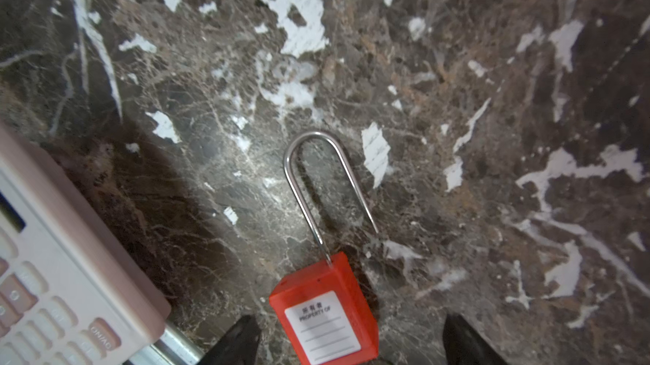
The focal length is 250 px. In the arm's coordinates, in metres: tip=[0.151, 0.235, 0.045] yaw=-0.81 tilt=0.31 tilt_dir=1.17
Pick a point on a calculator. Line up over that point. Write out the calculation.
Calculator: at (57, 291)
Spot straight below the gripper: (351, 298)
Gap right in the image ≈ -0.148 m
Gap up in the image ≈ -0.003 m
Image right, in the arm's axes = (cos(yaw), sin(yaw)) = (cos(-0.81), sin(-0.81)) = (0.689, -0.724)
Image up, in the arm's axes = (-sin(yaw), cos(yaw)) = (0.724, 0.689)
Move = gap right * image right + gap up * image up = -0.148 * (0.689, -0.724) + (-0.003) * (0.724, 0.689) = (-0.104, 0.105) m
Goal = tip + move = (0.151, 0.235) + (-0.104, 0.105) = (0.047, 0.340) m
Distance to move = sqrt((-0.104)^2 + 0.105^2) = 0.148 m
Lined up before moving (within 0.02 m)? 0.148 >= 0.02, so no
